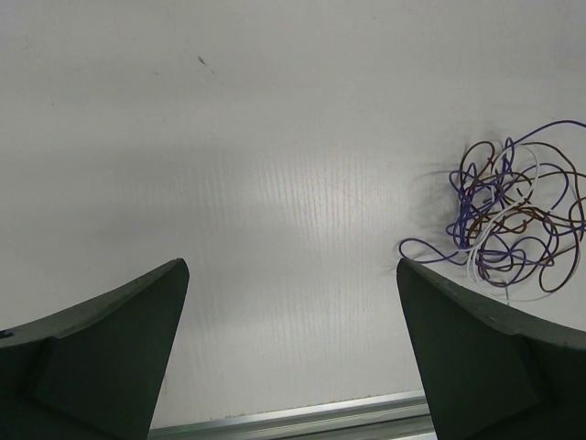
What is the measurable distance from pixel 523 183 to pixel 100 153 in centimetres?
34.1

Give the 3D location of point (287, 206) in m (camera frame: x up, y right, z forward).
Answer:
(0.017, 0.003, 0.275)

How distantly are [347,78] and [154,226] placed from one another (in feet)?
0.607

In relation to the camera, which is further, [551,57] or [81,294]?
[551,57]

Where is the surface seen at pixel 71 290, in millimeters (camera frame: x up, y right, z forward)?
(-44, -152, 260)

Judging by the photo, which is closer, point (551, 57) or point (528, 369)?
point (528, 369)

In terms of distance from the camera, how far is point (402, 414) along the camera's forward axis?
0.306m

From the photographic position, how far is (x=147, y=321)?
0.110 meters

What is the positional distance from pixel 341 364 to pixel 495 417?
228mm

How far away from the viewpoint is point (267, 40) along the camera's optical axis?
0.264m

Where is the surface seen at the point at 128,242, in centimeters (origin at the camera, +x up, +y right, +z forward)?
(-0.9, -11.2, 26.3)

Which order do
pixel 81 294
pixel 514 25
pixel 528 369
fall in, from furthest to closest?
pixel 514 25
pixel 81 294
pixel 528 369

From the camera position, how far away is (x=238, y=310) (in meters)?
0.278

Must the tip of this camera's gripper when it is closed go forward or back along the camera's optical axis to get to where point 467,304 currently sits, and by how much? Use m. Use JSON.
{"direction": "back", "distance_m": 0.059}

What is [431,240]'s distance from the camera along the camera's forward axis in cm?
29.3

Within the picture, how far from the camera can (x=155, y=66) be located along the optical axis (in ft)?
0.840

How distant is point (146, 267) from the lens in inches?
10.47

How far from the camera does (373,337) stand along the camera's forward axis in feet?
0.965

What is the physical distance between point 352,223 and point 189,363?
167mm

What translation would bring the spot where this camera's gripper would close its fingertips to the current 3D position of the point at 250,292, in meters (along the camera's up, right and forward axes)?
(-0.032, -0.023, 0.128)

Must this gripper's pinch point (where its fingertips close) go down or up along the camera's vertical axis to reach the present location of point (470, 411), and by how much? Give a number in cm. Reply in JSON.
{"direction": "down", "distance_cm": 2.8}

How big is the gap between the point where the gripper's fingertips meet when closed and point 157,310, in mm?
51

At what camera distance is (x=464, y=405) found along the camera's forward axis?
90mm

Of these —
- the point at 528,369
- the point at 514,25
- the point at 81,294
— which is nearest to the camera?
the point at 528,369

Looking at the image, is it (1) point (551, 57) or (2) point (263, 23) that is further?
(1) point (551, 57)

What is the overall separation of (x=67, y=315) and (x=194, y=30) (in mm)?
236

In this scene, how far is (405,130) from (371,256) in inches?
4.11
